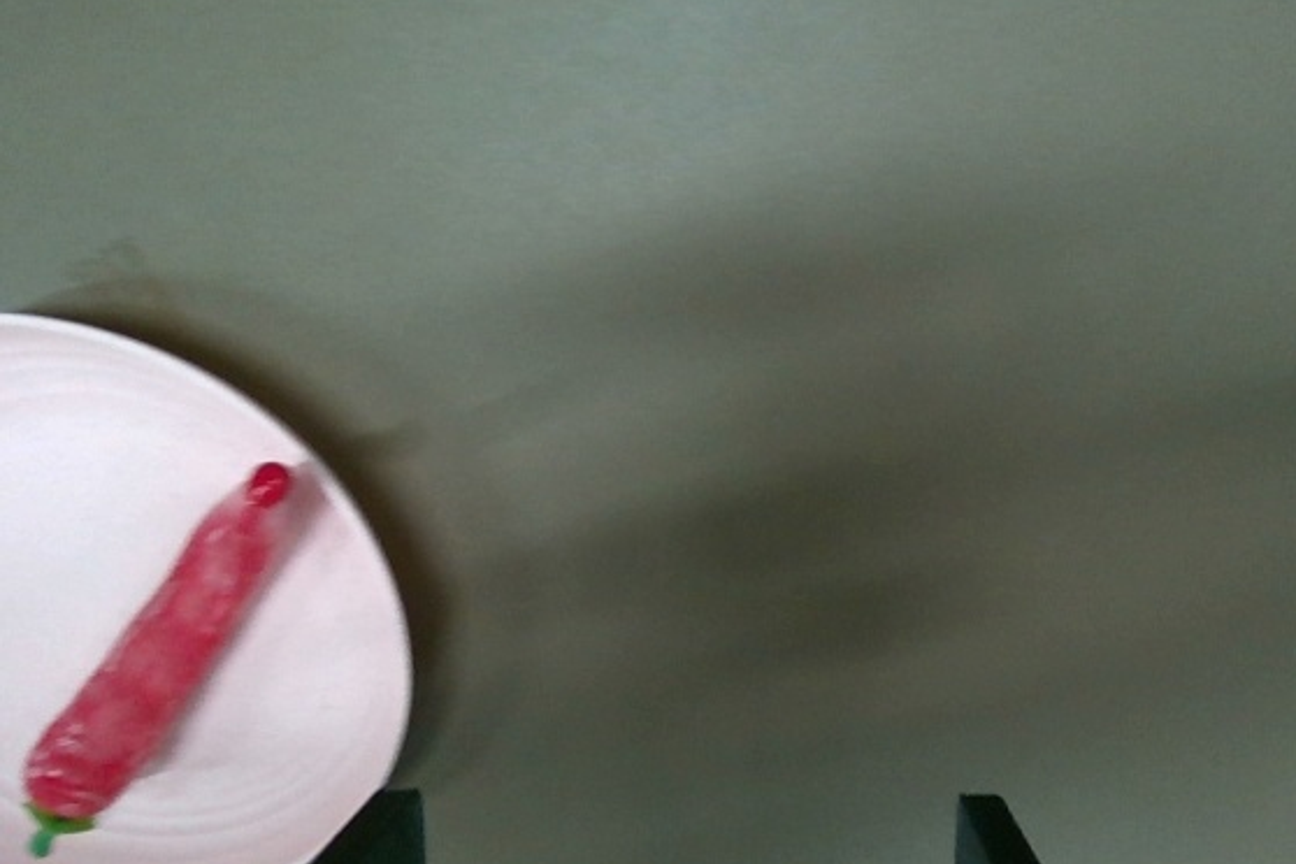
Width-wise, the red chili at (161, 653) comes in at 0.03 m.
